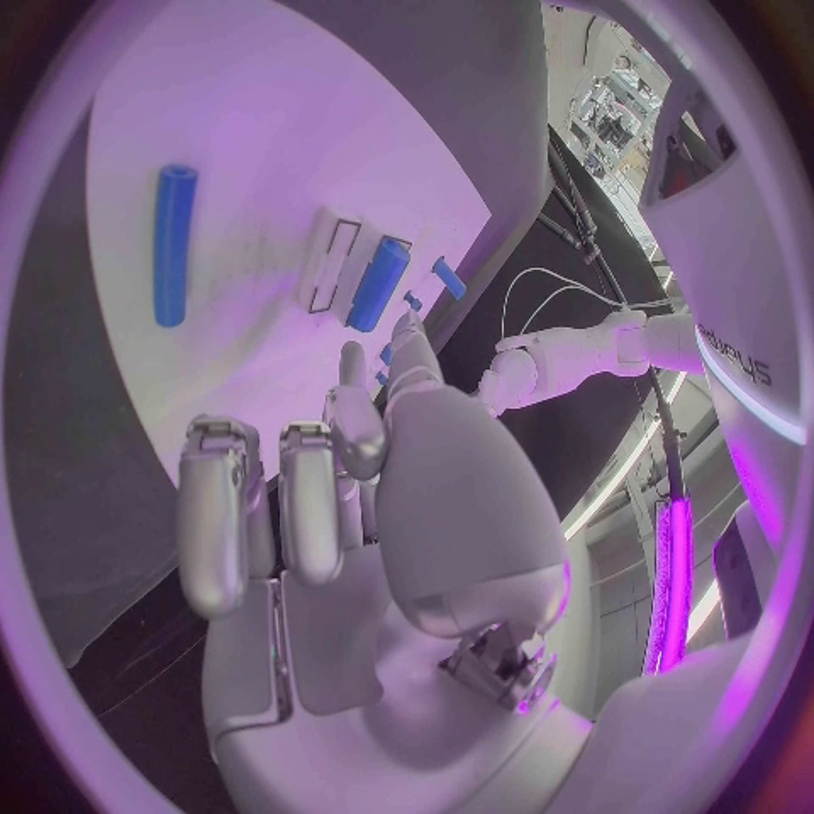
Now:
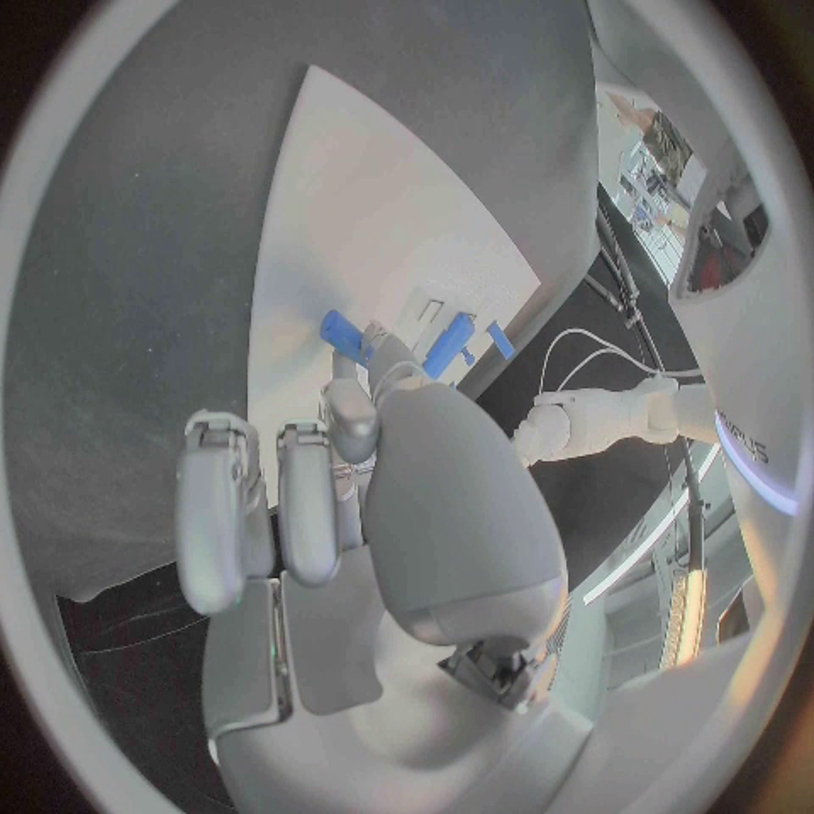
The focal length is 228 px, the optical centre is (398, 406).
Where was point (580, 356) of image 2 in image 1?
[542, 296]
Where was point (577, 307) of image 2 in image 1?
[534, 246]
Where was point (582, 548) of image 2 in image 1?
[558, 489]
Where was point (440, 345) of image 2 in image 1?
[368, 282]
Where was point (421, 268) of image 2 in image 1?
[324, 182]
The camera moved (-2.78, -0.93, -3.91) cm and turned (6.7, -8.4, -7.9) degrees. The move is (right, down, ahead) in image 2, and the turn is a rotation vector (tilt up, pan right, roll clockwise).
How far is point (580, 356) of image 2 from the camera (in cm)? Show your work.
In image 1: (542, 296)
Lens distortion: too large to triangulate
Estimated depth ≈ 59.5 cm
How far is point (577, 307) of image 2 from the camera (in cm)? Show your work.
In image 1: (534, 246)
Lens distortion: too large to triangulate
Estimated depth ≈ 56.9 cm
